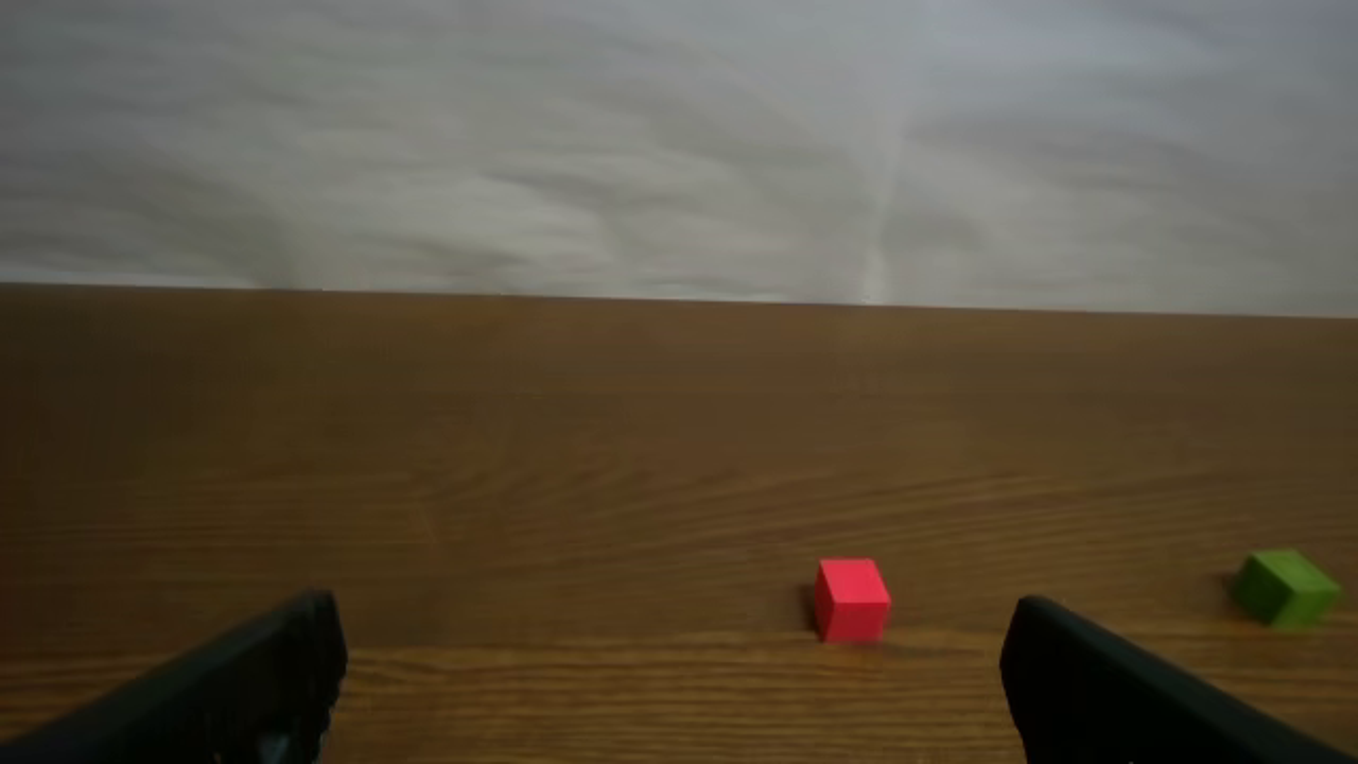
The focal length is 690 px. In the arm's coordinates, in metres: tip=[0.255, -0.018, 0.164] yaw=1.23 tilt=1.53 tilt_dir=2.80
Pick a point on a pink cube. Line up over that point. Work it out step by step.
Pink cube: pixel (854, 599)
Spot straight below the gripper: below the image
Gap right in the image ≈ 0.090 m
Gap up in the image ≈ 0.156 m
Image right, in the arm's axes = (cos(yaw), sin(yaw)) = (cos(1.23), sin(1.23)) = (0.334, 0.942)
Image up, in the arm's axes = (-sin(yaw), cos(yaw)) = (-0.942, 0.334)
Move = gap right · image right + gap up · image up = 0.090 · (0.334, 0.942) + 0.156 · (-0.942, 0.334) = (-0.117, 0.137) m
New position = tip + move = (0.255, -0.018) + (-0.117, 0.137) = (0.138, 0.119) m
Length of the move = √((-0.117)² + 0.137²) = 0.180 m
Lined up to begin with (within 0.02 m)? 0.180 ≥ 0.02, so no
